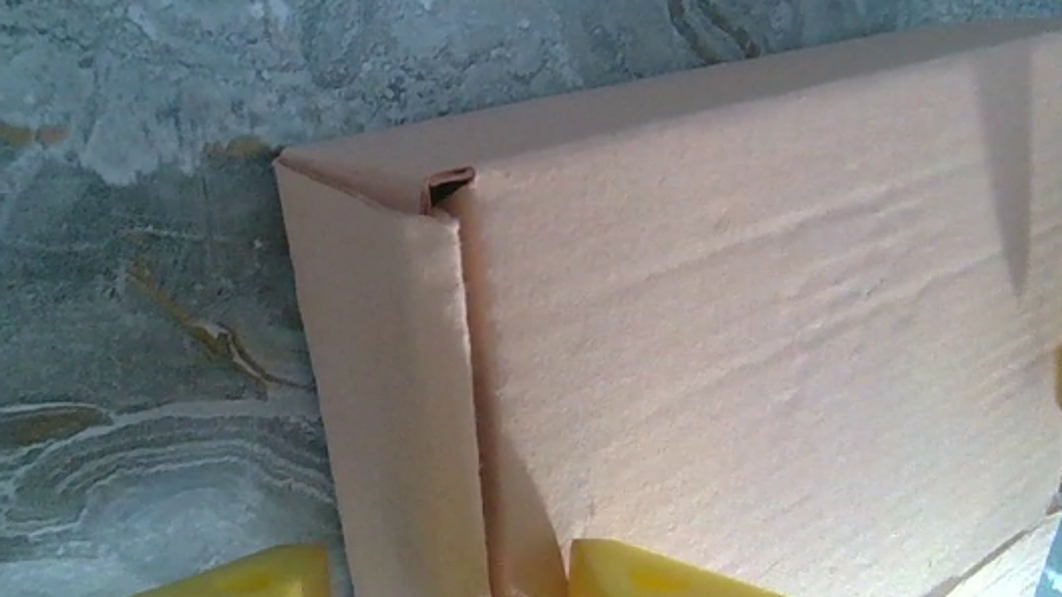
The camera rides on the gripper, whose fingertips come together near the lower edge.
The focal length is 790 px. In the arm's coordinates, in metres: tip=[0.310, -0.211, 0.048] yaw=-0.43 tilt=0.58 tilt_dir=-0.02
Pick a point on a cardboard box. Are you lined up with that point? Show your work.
Cardboard box: at (731, 318)
Going straight down, the gripper lands at: (445, 585)
Error right in the image ~ 0.035 m
Error up in the image ~ 0.030 m
Image right, in the arm's axes = (cos(yaw), sin(yaw)) = (cos(-0.43), sin(-0.43)) = (0.909, -0.417)
Image up, in the arm's axes = (-sin(yaw), cos(yaw)) = (0.417, 0.909)
Move = error right * image right + error up * image up = 0.035 * (0.909, -0.417) + 0.030 * (0.417, 0.909) = (0.044, 0.013) m
Target = tip + move = (0.310, -0.211) + (0.044, 0.013) = (0.354, -0.198) m
Distance to move = sqrt(0.044**2 + 0.013**2) = 0.046 m
Lined up (within 0.02 m)? 0.046 >= 0.02, so no
